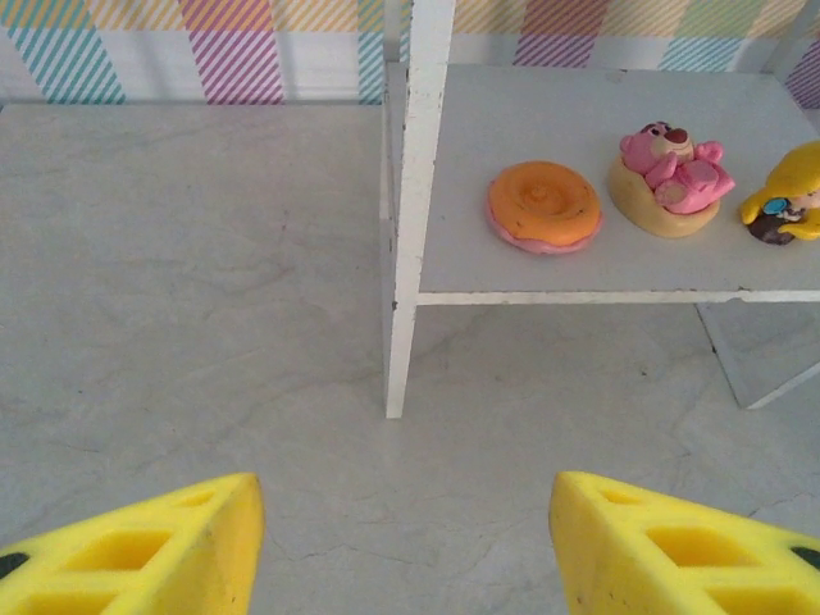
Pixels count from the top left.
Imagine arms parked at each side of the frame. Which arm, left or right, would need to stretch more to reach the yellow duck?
Left
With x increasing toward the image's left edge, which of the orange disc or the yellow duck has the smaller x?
The yellow duck
